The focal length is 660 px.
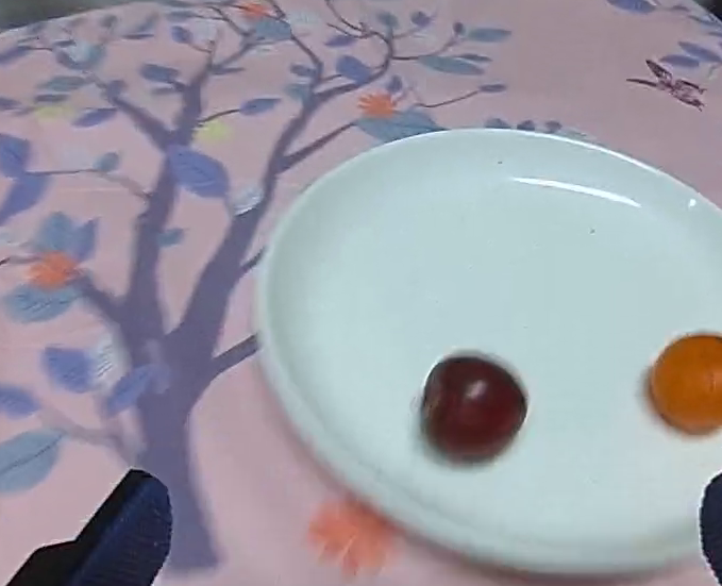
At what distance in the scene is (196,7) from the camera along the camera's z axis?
52.8 cm

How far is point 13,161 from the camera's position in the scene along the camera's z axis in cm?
37.0

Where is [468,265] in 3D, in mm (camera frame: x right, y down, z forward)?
(53, -14, 321)

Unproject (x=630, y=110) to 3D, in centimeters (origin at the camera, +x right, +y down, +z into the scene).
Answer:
(20.0, -14.0, 45.0)

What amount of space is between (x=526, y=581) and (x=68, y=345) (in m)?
0.219

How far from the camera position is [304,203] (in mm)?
306

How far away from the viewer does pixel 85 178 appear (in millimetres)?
362

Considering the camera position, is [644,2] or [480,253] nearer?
[480,253]

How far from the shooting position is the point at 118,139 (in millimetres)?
387

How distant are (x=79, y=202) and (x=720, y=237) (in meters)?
0.357

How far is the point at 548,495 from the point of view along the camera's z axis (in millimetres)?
232

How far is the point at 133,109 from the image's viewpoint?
0.411m

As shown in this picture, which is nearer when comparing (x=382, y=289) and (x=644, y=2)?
(x=382, y=289)

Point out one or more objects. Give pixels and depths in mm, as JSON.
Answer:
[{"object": "orange mandarin", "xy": [702, 382], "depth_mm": 233}, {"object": "dark red plum", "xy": [474, 404], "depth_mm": 223}, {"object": "white plate", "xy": [550, 234], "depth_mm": 339}]

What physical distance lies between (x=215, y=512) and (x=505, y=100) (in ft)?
1.135

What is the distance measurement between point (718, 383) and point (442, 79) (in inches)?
12.25

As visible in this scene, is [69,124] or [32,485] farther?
[69,124]

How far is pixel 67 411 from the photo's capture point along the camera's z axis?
25.6 centimetres
